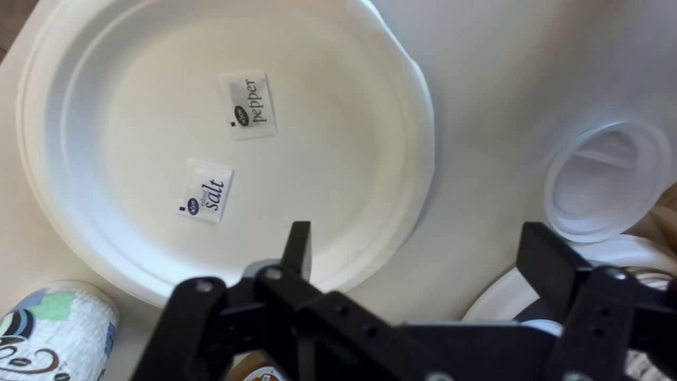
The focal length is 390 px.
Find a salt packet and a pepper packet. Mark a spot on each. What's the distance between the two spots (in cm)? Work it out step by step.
Salt packet: at (209, 194), depth ≈ 24.4 cm
Pepper packet: at (248, 104), depth ≈ 22.4 cm
Offset in the image plane ≈ 6.0 cm
Depth offset = 24.4 - 22.4 = 2.0 cm
Total distance = √(offset in the image plane² + depth offset²) = √(6.0² + 2.0²) = 6.3 cm
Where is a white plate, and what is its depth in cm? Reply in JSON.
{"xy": [328, 159], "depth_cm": 24.6}
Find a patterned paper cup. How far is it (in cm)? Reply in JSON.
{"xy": [63, 333], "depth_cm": 21.8}
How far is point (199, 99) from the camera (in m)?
0.22
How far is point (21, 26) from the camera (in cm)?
19.3
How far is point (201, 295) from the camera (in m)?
0.10
